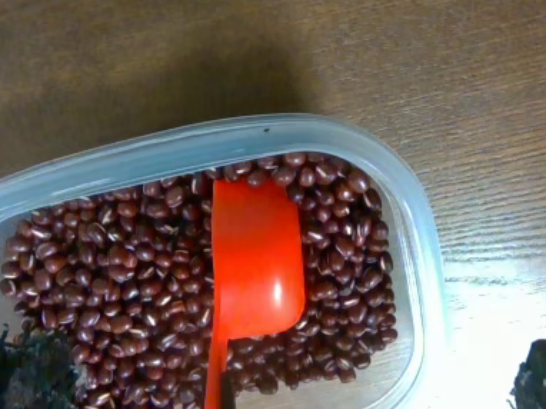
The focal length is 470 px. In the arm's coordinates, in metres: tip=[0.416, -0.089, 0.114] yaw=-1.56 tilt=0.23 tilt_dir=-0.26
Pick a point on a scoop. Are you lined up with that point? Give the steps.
Scoop: pixel (257, 266)
Spot straight below the gripper: (293, 262)
Gap right in the picture: about -0.011 m
Gap up in the picture: about 0.000 m
Picture right, in the arm's axes = (cos(yaw), sin(yaw)) = (cos(-1.56), sin(-1.56)) = (0.011, -1.000)
Picture up, in the arm's axes = (-sin(yaw), cos(yaw)) = (1.000, 0.011)
Move = gap right * picture right + gap up * picture up = -0.011 * (0.011, -1.000) + 0.000 * (1.000, 0.011) = (0.000, 0.011) m
New position = tip + move = (0.416, -0.089) + (0.000, 0.011) = (0.416, -0.078) m
Distance to move = sqrt(0.000^2 + 0.011^2) = 0.011 m
Lined up (within 0.02 m)? 0.011 < 0.02, so yes
